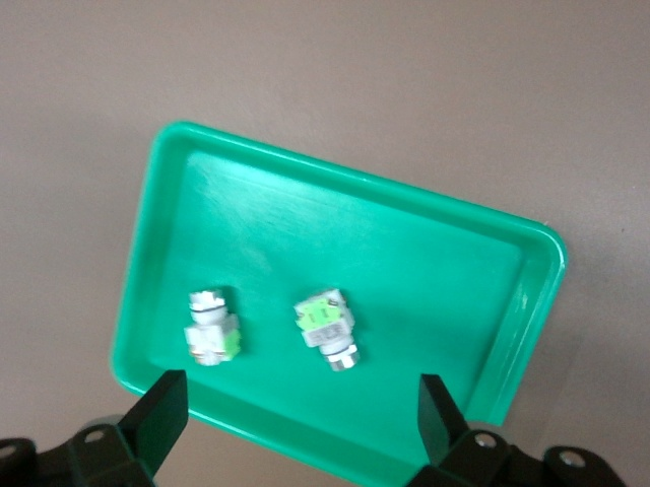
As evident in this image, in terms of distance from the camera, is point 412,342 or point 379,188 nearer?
point 379,188

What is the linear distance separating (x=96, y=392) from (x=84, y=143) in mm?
248

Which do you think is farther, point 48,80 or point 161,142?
point 48,80

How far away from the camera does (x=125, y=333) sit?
358 mm

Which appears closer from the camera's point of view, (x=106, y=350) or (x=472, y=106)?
(x=472, y=106)

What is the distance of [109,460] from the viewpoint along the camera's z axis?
0.094 m

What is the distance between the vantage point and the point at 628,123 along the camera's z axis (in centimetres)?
28.2

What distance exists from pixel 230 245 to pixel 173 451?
0.223m

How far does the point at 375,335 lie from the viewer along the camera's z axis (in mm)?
339

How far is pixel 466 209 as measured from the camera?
29.0 cm

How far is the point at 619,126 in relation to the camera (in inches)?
11.17

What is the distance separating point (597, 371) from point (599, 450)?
68mm

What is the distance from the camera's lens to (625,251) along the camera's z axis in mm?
295

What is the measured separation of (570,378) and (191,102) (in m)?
0.390

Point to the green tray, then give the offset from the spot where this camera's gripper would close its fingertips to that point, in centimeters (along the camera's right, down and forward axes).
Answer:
(448,274), offset (10.8, -4.1, 15.6)

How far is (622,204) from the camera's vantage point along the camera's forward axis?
290mm

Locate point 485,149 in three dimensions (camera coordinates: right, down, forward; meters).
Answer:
(0.121, -0.076, 0.302)

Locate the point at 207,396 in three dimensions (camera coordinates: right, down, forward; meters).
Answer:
(-0.113, 0.140, 0.368)
